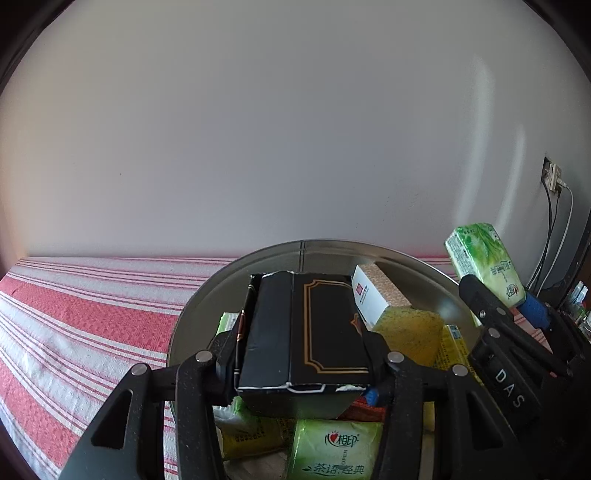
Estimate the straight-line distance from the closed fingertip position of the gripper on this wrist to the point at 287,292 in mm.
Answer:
30

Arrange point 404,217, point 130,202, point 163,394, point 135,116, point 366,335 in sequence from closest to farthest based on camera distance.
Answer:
point 163,394 < point 366,335 < point 135,116 < point 130,202 < point 404,217

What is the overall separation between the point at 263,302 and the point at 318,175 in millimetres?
263

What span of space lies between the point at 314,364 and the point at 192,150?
320 mm

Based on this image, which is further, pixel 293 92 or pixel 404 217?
pixel 404 217

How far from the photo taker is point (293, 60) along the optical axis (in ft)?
0.737

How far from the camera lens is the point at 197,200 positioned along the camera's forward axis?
0.320 meters

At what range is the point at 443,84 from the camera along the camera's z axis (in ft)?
0.786

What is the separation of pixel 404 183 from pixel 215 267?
0.330 meters

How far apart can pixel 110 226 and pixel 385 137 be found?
0.499 m

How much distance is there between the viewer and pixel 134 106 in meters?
0.223

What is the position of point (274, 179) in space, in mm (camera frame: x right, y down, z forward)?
(-32, -108, 318)

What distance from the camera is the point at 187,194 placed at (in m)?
0.313

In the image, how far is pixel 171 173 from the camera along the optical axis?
292 mm

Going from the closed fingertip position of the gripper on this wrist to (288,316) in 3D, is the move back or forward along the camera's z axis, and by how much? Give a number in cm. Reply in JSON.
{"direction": "back", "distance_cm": 3.8}

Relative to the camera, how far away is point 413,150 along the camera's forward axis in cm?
30.7

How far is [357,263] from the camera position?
226 mm

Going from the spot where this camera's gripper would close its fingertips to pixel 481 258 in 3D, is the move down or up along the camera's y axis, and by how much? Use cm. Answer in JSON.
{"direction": "up", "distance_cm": 3.1}

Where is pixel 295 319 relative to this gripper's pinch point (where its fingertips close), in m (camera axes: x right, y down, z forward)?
(0.000, -0.008, -0.039)

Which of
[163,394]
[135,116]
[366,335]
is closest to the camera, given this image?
[163,394]

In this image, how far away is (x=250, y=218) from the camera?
0.347 meters

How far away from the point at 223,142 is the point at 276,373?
0.994ft

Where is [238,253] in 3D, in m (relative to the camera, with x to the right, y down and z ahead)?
(-0.098, -0.001, 0.376)

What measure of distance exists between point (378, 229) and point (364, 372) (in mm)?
340

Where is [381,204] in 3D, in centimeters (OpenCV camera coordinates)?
(14.1, -8.2, 35.5)

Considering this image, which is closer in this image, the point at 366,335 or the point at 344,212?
the point at 366,335
